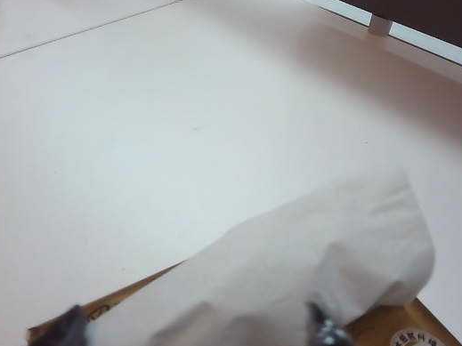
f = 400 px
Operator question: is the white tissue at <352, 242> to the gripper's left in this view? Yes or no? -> no
